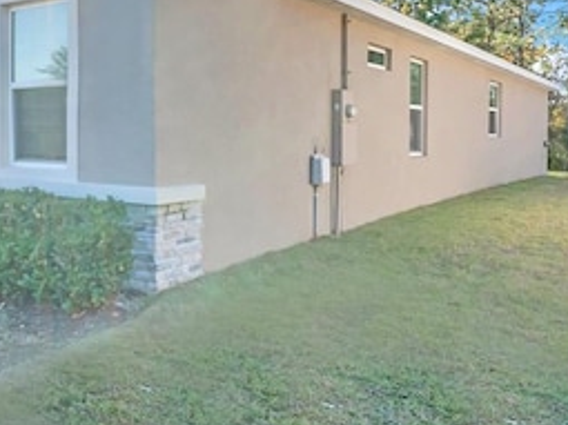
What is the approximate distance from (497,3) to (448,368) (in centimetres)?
2901

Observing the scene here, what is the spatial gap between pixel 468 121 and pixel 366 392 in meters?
12.0

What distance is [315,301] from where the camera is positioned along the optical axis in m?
7.07

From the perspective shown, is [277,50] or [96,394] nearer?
[96,394]

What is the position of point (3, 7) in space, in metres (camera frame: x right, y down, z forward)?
(-3.23, -2.36, 7.78)

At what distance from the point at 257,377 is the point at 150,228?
2.29m

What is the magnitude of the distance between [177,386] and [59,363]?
0.96 meters

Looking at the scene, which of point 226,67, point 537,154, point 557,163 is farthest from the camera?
point 557,163

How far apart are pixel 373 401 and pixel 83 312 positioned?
2.91 metres

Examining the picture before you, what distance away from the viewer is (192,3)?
23.6 ft

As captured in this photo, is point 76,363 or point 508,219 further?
point 508,219

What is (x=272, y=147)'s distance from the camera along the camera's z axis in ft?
28.8

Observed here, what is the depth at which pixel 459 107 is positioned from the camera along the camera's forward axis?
15454mm

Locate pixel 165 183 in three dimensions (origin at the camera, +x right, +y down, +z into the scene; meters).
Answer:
(-1.16, -0.29, 6.94)

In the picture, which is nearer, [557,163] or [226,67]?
[226,67]

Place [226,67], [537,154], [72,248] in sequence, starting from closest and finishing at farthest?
[72,248], [226,67], [537,154]

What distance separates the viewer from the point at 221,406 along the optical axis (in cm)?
464

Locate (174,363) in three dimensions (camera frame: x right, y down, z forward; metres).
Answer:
(-0.81, 1.08, 5.28)

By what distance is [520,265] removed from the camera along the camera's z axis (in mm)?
8786

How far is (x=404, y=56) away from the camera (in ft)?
41.0

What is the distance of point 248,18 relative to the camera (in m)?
8.11

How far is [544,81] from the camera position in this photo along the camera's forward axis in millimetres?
21678

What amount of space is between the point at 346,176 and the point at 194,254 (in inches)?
144
